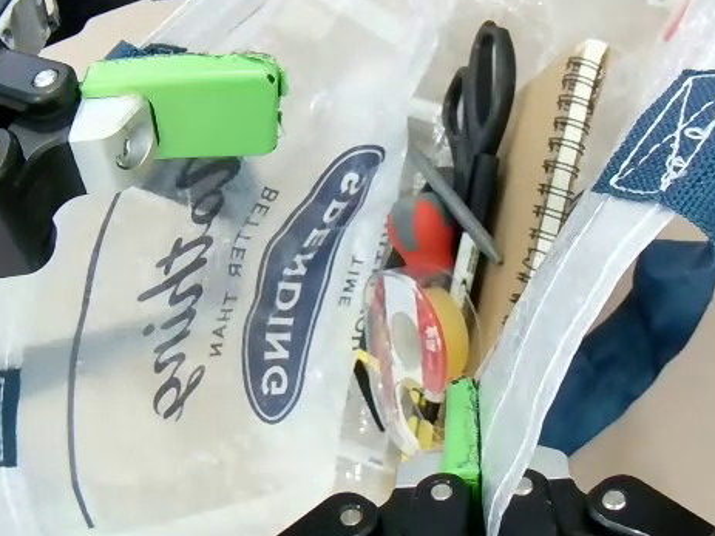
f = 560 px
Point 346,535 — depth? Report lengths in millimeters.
89mm
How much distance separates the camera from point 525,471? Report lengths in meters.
0.097m
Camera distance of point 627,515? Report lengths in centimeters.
8.4cm
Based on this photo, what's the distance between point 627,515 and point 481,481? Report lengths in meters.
0.030m
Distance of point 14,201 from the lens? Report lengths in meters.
0.109m
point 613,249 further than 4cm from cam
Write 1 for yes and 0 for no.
1
